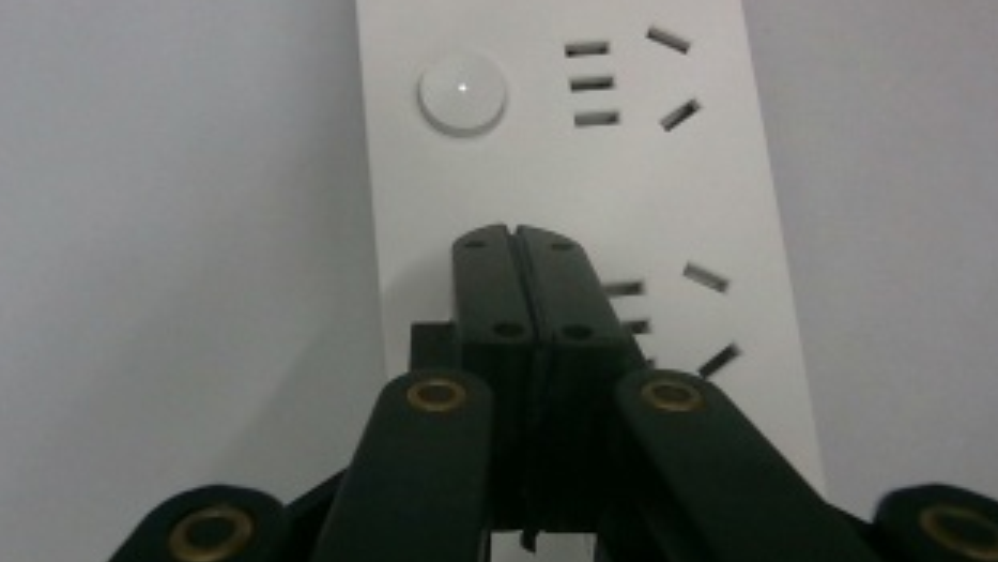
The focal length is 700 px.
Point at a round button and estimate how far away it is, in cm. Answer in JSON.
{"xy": [463, 91], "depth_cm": 11.7}
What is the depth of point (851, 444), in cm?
14.0
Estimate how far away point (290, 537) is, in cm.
6.3
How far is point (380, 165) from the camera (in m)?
0.116
